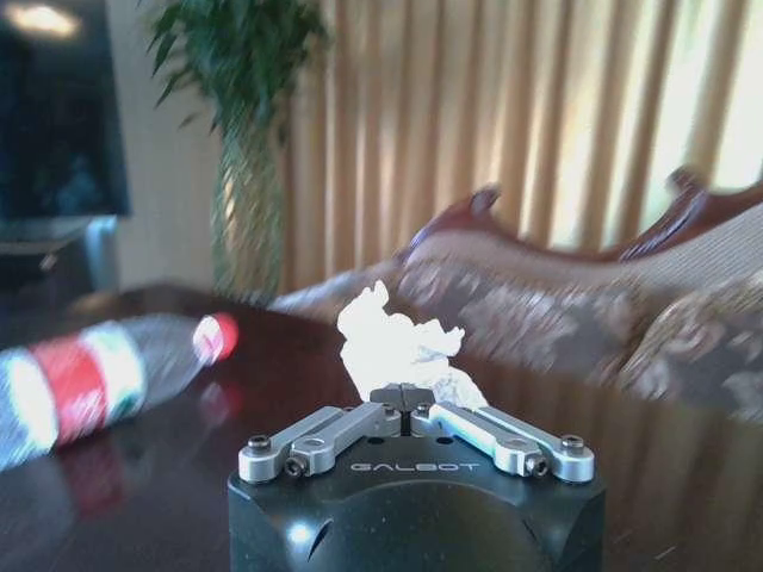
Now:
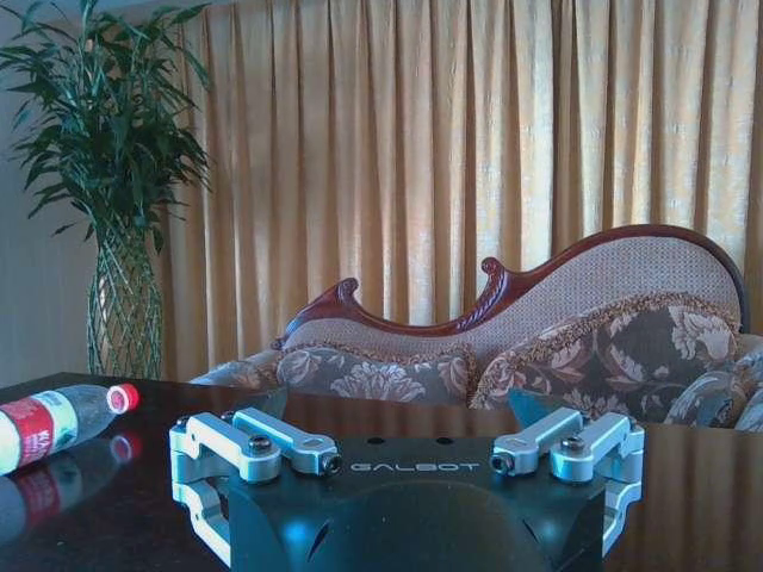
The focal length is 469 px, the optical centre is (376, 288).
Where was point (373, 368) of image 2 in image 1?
[513, 296]
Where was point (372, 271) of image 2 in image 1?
[514, 179]
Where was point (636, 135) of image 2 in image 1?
out of view
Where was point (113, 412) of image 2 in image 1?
[200, 361]
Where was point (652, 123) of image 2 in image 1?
out of view
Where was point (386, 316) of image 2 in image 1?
[524, 233]
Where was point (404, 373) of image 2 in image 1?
[550, 307]
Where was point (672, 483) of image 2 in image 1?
out of view
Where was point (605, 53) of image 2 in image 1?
out of view
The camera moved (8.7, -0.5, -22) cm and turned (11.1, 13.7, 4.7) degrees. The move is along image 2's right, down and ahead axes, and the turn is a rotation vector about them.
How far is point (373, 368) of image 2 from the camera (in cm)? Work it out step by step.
Same point in image 1: (513, 296)
Lens distortion: small
Corrected for the turn = (513, 296) rotated by (-11.1, -13.7, -4.7) degrees = (402, 380)
Disparity in x = 402 - 373 = 29 px
Pixels from centre = 402 - 376 = 26 px
Depth = (focal length × move right - pixels from centre × move ahead) / disparity = (469 × 8.7 - 26 × (-22)) / 29 = (4080.3 - (-572)) / 29 = 4652.3 / 29 = 160.4 cm
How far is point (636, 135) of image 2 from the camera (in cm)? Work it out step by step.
Same point in image 1: out of view, so can't triangulate
Estimated depth ≈ 205.0 cm
